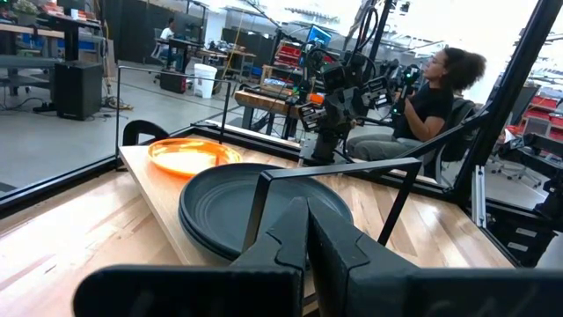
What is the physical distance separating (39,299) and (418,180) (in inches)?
32.17

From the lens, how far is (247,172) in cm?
42.0

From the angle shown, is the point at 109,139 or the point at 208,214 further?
the point at 109,139

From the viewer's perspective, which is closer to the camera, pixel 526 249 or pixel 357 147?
pixel 526 249

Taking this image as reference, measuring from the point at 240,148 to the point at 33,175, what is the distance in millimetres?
2101

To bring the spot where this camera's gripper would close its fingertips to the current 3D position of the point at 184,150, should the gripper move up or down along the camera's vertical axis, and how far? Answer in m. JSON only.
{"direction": "up", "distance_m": 0.039}

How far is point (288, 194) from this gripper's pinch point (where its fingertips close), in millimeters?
278

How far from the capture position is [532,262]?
71.4 centimetres

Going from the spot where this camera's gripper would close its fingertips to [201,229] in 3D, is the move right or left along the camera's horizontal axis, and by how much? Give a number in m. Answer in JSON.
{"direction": "left", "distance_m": 0.088}

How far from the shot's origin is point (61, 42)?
11.197 ft

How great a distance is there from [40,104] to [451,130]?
425.9cm

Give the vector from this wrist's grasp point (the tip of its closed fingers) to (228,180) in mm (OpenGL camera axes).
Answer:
(-86, -8, -285)

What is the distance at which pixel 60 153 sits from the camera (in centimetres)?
241.2

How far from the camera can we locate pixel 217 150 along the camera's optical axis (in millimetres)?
555

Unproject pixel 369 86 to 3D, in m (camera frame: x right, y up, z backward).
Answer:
(0.175, 0.150, -0.575)

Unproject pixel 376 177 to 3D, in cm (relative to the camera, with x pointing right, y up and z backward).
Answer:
(25.1, -4.5, -76.3)

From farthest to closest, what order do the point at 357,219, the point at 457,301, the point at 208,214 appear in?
the point at 357,219 > the point at 208,214 > the point at 457,301

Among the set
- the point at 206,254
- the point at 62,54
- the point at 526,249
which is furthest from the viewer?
the point at 62,54

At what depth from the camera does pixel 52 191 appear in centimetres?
39.9

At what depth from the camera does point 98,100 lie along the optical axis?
3521 mm

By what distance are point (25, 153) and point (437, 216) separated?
9.672ft

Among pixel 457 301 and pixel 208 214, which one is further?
pixel 208 214

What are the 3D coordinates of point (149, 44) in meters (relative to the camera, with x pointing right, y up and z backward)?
(-2.338, 2.023, -4.920)

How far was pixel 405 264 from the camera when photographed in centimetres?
5.9

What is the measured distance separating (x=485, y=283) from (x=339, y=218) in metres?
0.050

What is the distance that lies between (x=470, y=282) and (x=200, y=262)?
0.923 feet

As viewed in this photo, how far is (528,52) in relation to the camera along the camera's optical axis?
62.0 centimetres
